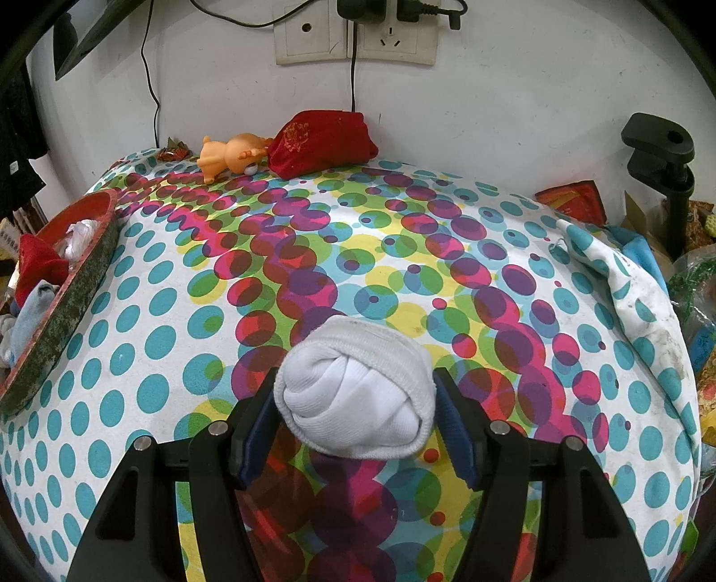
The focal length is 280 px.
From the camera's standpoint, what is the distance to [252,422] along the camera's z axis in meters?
0.075

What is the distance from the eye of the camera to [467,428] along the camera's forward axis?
0.072 metres

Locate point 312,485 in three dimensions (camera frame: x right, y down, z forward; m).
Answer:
(-0.018, 0.074, 0.094)

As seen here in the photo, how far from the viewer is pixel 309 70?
0.685 feet

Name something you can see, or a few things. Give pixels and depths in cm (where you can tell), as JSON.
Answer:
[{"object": "wall sockets", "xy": [353, 35]}, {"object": "orange toy", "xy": [228, 154], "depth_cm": 22.8}, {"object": "rolled white sock", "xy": [355, 389], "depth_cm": 8.2}, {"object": "dotted cloth", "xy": [492, 250], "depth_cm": 18.2}]

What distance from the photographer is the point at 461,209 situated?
214 mm

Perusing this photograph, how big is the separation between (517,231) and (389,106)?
173 mm

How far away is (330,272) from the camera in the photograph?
166 millimetres

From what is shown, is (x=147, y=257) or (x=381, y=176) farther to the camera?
(x=381, y=176)

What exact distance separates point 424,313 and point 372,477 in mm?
89

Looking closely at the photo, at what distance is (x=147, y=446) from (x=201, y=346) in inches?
3.24

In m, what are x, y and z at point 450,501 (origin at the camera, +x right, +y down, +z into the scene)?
(0.038, 0.081, 0.088)

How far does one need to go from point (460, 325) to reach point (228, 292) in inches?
5.44

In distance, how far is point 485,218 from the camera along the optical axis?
0.207m

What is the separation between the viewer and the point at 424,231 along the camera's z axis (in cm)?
19.3

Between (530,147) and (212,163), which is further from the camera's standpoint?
(212,163)

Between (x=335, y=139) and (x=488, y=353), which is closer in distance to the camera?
(x=488, y=353)

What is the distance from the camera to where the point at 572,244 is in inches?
6.59
